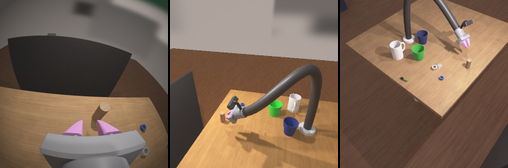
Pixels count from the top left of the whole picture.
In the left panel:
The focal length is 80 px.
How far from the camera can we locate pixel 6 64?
5.293 ft

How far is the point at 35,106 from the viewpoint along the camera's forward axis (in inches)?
8.21

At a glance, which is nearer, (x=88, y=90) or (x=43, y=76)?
(x=43, y=76)

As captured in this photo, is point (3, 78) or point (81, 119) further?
point (3, 78)

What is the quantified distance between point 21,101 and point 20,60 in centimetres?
48.1

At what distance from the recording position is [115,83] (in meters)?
0.758

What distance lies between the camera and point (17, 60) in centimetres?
47.6

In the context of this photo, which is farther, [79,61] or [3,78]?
[3,78]

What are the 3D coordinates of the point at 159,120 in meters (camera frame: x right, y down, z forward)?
(0.382, 0.188, 0.248)

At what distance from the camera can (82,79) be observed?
2.264 ft

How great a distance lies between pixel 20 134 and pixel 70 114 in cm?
15.9

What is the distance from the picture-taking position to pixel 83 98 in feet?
0.912

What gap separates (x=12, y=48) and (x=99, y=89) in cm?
88.3

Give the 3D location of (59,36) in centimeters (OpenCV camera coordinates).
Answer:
(-15.5, -29.9, 43.2)

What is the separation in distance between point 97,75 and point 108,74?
96 millimetres

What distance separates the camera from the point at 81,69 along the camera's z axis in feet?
2.038

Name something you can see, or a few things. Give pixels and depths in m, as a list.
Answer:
- cylinder [100,111]: 0.184 m
- nut [143,151]: 0.134 m

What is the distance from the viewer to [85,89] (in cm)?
78.0
